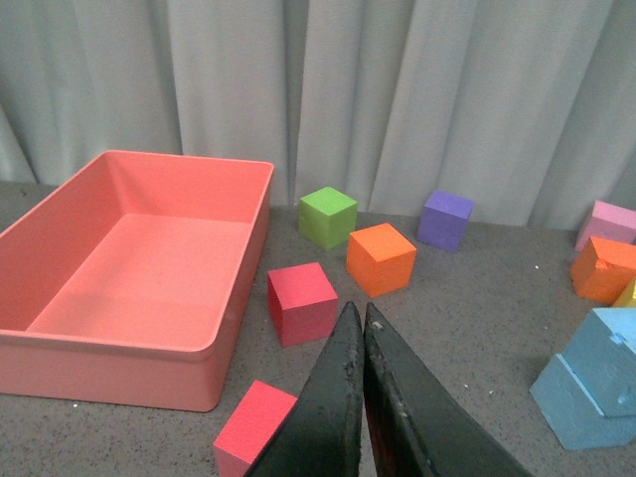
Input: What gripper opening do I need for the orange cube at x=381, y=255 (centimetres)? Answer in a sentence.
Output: The width across the orange cube at x=381, y=255 works out to 9.6 centimetres.
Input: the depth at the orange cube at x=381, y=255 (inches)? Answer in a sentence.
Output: The orange cube at x=381, y=255 has a depth from the camera of 18.5 inches.
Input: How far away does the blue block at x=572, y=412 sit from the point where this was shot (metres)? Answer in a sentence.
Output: From where the picture was taken, the blue block at x=572, y=412 is about 0.341 metres away.
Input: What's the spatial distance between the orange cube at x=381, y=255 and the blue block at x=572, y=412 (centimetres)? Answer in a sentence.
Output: The distance separating the orange cube at x=381, y=255 and the blue block at x=572, y=412 is roughly 23.6 centimetres.
